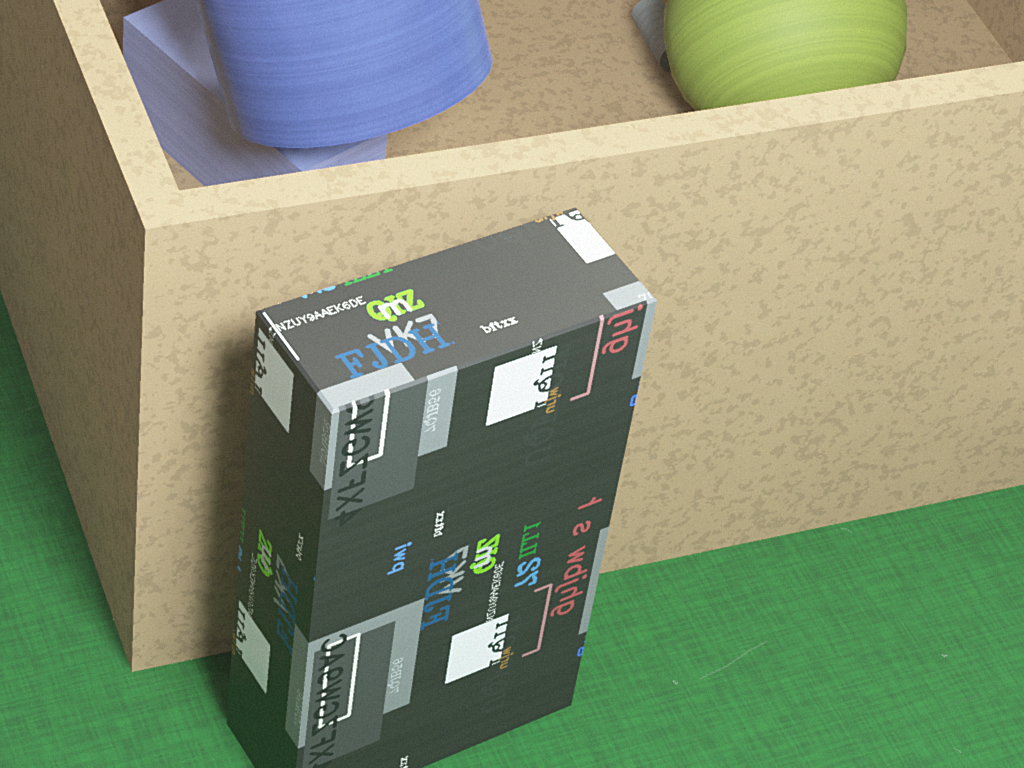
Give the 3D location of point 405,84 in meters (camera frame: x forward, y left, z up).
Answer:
(0.840, 0.032, 0.091)

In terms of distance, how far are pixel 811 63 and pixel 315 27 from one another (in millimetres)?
184

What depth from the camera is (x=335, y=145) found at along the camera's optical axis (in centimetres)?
88.8

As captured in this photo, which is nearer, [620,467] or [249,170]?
[620,467]

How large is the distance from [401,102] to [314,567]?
8.21 inches

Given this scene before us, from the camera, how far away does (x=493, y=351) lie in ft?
2.166

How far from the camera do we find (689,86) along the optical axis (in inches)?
37.25

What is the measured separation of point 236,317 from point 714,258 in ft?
0.443

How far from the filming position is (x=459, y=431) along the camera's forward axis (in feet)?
2.207

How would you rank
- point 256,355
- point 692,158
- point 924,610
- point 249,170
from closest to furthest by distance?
point 256,355 → point 692,158 → point 924,610 → point 249,170

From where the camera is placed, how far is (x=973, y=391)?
83.4 cm

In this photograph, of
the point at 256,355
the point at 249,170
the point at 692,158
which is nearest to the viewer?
the point at 256,355

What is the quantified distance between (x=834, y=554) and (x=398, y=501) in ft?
0.700

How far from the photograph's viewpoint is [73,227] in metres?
0.752

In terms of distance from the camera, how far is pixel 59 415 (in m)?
0.824

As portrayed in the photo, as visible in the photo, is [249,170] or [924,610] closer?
[924,610]

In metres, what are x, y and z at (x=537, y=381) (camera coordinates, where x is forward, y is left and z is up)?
(0.676, -0.006, 0.001)

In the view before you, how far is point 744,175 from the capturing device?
72.8 centimetres

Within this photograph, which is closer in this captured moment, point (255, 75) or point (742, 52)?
point (255, 75)

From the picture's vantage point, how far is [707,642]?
0.818 meters

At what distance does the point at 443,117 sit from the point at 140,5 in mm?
119

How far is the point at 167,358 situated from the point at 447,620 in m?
0.102

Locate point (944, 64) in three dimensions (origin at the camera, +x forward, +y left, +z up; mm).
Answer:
(1024, -160, 119)
